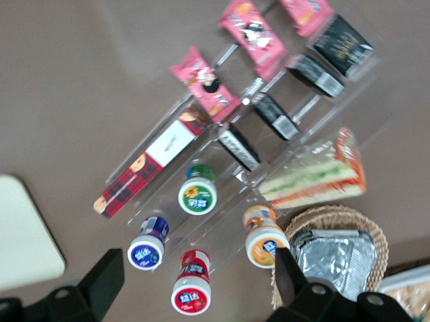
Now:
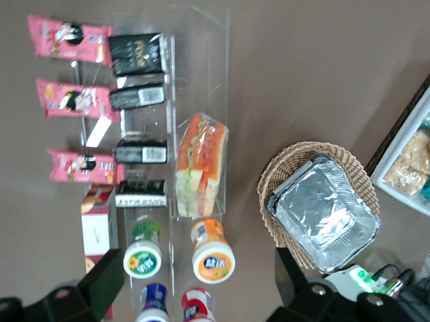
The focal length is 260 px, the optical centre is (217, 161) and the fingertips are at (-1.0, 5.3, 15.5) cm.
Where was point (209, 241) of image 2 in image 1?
[277, 228]
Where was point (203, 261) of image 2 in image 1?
[266, 240]
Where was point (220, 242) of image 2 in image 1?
[284, 235]
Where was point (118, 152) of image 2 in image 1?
[264, 101]
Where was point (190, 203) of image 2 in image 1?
[287, 187]
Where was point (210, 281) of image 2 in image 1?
[253, 260]
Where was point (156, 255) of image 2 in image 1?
[212, 202]
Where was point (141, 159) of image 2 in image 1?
[272, 122]
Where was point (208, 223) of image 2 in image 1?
[272, 213]
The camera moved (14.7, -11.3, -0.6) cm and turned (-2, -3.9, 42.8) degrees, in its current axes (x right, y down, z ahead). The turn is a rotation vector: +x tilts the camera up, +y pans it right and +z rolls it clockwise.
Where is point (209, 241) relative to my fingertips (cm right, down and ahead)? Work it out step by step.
In image 1: (277, 228)
Lens distortion: small
With the camera's turn undone = (277, 228) rotated by (2, 3.9, -42.8) degrees = (321, 155)
Disparity in x = 321 − 209 = 112 px
Pixels from centre = 321 − 217 = 104 px
Depth = (focal length × move right − pixels from centre × move ahead) / disparity = (260 × 14.7 − 104 × (-0.6)) / 112 = (3822 − (-62.4)) / 112 = 3884.4 / 112 = 34.7 cm
Right of the camera = (x − centre x) × depth / focal length = (209 − 217) × 34.7 / 260 = -1.1 cm
Down from the camera = (y − centre y) × depth / focal length = (241 − 161) × 34.7 / 260 = 10.7 cm
Offset = (right, down, depth) − fingertips = (-1.1, 10.7, 34.7) − (-1.0, 5.3, 15.5) = (-0.1, 5.4, 19.2) cm
Between the fingers? no
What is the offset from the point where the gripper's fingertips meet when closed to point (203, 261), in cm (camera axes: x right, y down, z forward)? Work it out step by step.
In image 1: (266, 240)
Lens distortion: small
With the camera's turn undone = (266, 240) rotated by (2, 3.9, -42.8) degrees = (321, 171)
Disparity in x = 321 − 203 = 118 px
Pixels from centre = 321 − 217 = 104 px
Depth = (focal length × move right − pixels from centre × move ahead) / disparity = (260 × 14.7 − 104 × (-0.6)) / 118 = (3822 − (-62.4)) / 118 = 3884.4 / 118 = 32.9 cm
Right of the camera = (x − centre x) × depth / focal length = (203 − 217) × 32.9 / 260 = -1.8 cm
Down from the camera = (y − centre y) × depth / focal length = (261 − 161) × 32.9 / 260 = 12.7 cm
Offset = (right, down, depth) − fingertips = (-1.8, 12.7, 32.9) − (-1.0, 5.3, 15.5) = (-0.8, 7.4, 17.4) cm
Between the fingers? no
